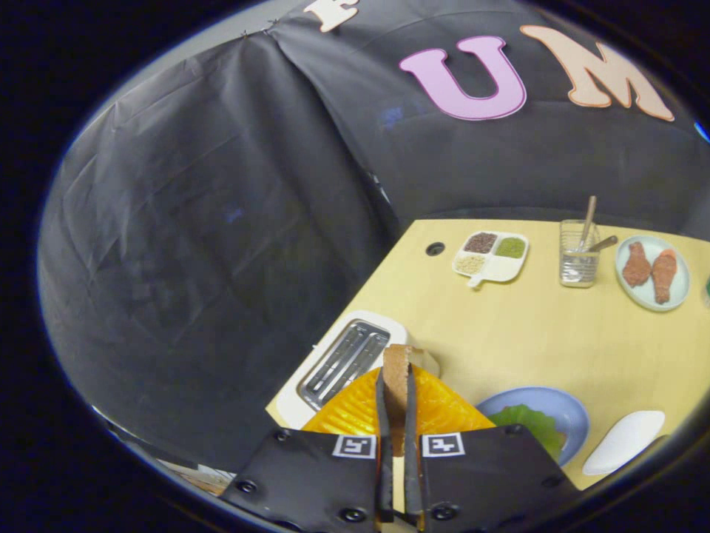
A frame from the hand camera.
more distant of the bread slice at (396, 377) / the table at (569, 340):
The table.
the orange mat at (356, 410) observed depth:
8.6 centimetres.
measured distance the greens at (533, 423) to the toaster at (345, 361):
27.6 centimetres.
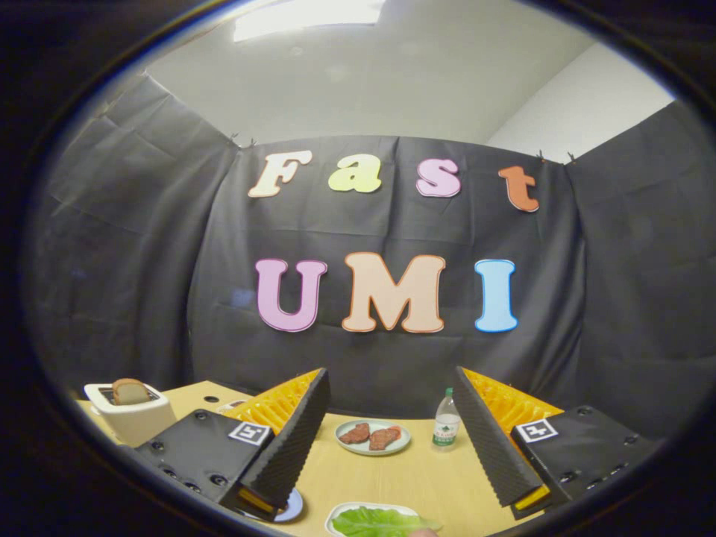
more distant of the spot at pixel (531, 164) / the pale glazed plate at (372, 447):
The spot at pixel (531, 164).
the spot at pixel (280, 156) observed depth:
111.7 centimetres.
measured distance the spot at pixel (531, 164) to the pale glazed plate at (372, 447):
152.1 centimetres.
